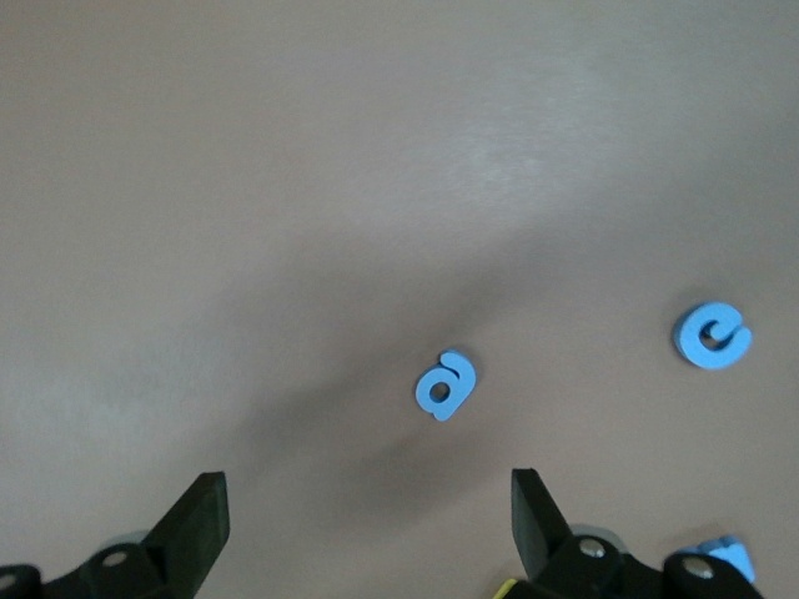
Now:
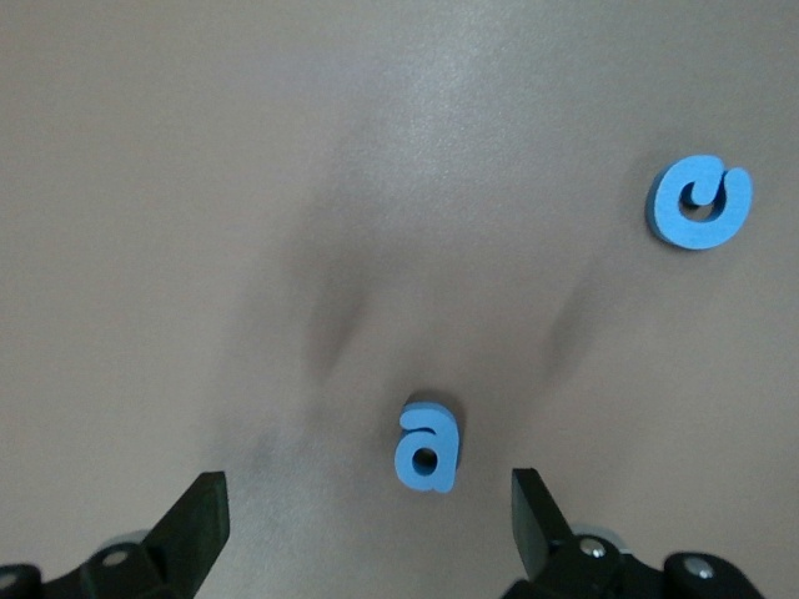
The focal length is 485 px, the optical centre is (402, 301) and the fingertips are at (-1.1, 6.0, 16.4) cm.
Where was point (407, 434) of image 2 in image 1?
[436, 368]
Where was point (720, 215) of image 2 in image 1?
[724, 349]
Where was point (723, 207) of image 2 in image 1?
[727, 346]
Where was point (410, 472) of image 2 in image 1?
[425, 395]
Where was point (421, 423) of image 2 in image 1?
[451, 364]
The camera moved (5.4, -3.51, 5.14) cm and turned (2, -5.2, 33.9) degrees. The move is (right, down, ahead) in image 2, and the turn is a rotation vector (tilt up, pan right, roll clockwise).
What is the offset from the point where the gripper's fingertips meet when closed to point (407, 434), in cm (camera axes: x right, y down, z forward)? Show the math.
Match in image 1: (436, 368)
Lens distortion: small
With the camera's turn undone = (436, 368) rotated by (-2, 5.2, -33.9) degrees = (516, 342)
Shift in x = 516 - 407 = 109 px
Pixels from centre = 516 - 402 = 114 px
Depth = (focal length * move right - pixels from centre * move ahead) / shift = (485 * 5.4 - 114 * 5.14) / 109 = (2619 - 585.96) / 109 = 2033.04 / 109 = 18.7 cm
Right of the camera = (x - centre x) * depth / focal length = (407 - 402) * 18.7 / 485 = 0.2 cm
Down from the camera = (y - centre y) * depth / focal length = (434 - 301) * 18.7 / 485 = 5.1 cm
From the fingertips = (right, down, depth) - fingertips = (0.2, 5.1, 18.7) - (-1.1, 6.0, 16.4) = (1.3, -0.9, 2.3) cm
Between the fingers? no
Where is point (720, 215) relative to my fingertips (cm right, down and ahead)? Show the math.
Match in image 1: (724, 349)
Lens distortion: small
With the camera's turn undone = (724, 349) rotated by (-2, 5.2, -33.9) degrees = (763, 156)
Shift in y = 156 - 215 = -59 px
Pixels from centre = 156 - 301 = -145 px
Depth = (focal length * move down - pixels from centre * move ahead) / shift = (485 * (-3.51) - (-145) * 5.14) / (-59) = (-1702.35 - (-745.3)) / (-59) = -957.05 / (-59) = 16.2 cm
Right of the camera ~ 10.8 cm
Down from the camera ~ -2.9 cm
From the fingertips = (right, down, depth) - fingertips = (10.8, -2.9, 16.2) - (-1.1, 6.0, 16.4) = (11.9, -8.9, -0.2) cm
Between the fingers? no
